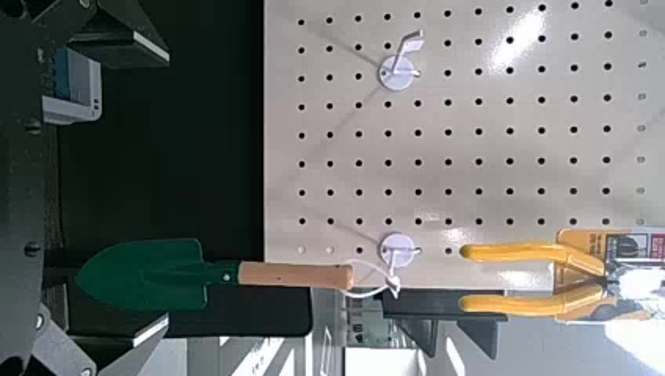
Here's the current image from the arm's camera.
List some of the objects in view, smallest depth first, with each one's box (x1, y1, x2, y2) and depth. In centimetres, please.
- yellow handled pliers: [460, 241, 605, 316]; 23.5 cm
- green garden trowel: [75, 238, 353, 310]; 26.5 cm
- white pegboard: [265, 0, 665, 290]; 32.9 cm
- white hook: [378, 30, 425, 91]; 33.0 cm

